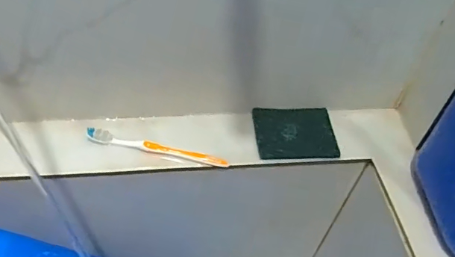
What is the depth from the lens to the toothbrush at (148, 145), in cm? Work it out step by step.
Opposite edges: (86, 133), (226, 161)
Real span across the view: about 17.7 cm
Span in the image = sqrt((226 - 86)^2 + (161 - 133)^2) = 143 px
Focal length: about 430 px
Distance from the camera = focal length * real span / span in the image = 430 * 17.7 / 143 = 53.2 cm
